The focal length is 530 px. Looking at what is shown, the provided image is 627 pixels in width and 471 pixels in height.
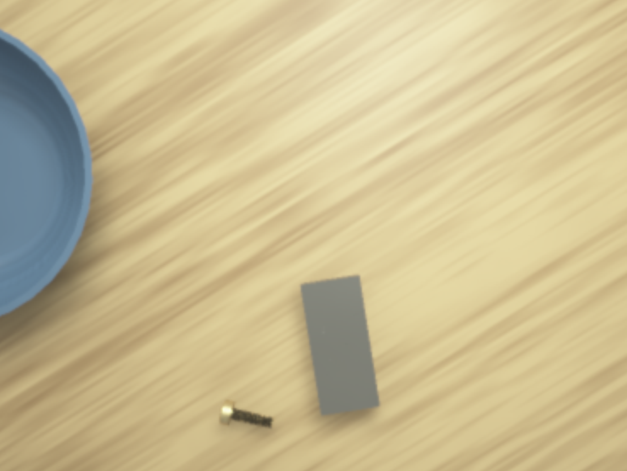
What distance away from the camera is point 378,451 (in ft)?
0.802

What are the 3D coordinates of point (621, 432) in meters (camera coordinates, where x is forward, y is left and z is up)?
(0.240, -0.146, -0.094)

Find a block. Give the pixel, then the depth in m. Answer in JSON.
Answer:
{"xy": [340, 344], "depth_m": 0.233}

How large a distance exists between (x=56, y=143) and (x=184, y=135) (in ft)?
0.185

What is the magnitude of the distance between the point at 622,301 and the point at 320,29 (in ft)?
0.625

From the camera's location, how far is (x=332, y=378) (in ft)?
0.763

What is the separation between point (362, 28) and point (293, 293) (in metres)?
0.127

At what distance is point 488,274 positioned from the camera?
24.4 cm

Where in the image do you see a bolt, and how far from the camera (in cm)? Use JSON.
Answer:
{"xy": [242, 415], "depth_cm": 23.9}

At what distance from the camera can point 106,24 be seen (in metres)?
0.254

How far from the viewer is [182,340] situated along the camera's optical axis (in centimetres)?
24.9

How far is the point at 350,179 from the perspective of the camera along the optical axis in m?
0.248

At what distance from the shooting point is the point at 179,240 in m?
0.250

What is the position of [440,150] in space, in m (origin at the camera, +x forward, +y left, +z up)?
(0.246, -0.060, 0.039)

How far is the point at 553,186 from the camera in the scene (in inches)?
9.59
